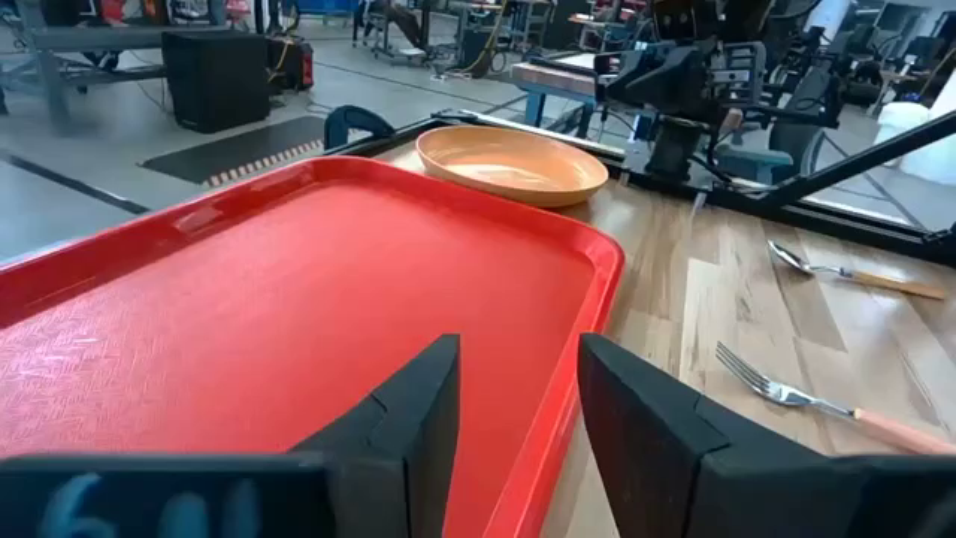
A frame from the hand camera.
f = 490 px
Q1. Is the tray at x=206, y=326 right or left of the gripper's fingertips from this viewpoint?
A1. left

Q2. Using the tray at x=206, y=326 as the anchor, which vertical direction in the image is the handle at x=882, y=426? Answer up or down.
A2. down

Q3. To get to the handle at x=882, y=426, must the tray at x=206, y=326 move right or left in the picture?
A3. right

